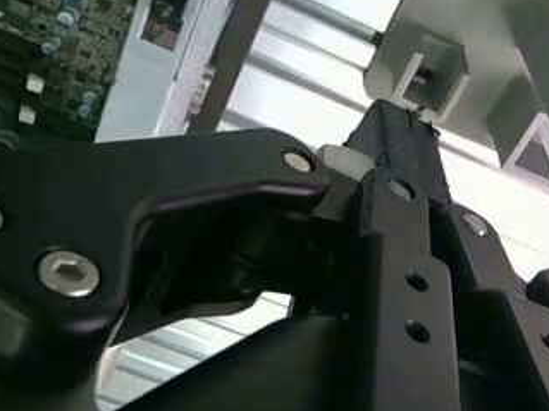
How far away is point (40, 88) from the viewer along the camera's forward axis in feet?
1.180

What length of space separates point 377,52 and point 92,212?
0.296 meters

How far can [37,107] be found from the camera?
375 millimetres

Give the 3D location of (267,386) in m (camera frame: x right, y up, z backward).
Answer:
(-0.001, -0.020, -0.077)

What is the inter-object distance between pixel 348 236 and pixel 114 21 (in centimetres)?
27.8

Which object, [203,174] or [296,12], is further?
[296,12]

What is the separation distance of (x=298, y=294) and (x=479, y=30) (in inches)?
10.65

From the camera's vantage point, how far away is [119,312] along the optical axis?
74 millimetres

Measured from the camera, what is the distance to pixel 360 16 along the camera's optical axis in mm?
352

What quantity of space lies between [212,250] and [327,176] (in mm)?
23

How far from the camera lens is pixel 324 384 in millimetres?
80

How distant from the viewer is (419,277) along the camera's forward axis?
9.5 centimetres

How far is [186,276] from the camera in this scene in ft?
0.349

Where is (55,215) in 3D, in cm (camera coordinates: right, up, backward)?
(-2.5, -0.1, -8.1)

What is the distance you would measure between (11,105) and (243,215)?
0.318 m

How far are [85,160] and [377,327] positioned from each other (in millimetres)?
44

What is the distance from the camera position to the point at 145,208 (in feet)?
0.290

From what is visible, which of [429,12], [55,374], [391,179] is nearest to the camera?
[55,374]

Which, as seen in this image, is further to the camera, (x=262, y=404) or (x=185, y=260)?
(x=185, y=260)

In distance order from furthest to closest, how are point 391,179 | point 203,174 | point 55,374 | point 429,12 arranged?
point 429,12, point 391,179, point 203,174, point 55,374

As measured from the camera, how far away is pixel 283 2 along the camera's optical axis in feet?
1.161

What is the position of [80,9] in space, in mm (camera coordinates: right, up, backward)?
(-97, 99, -350)

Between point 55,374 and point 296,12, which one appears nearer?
point 55,374
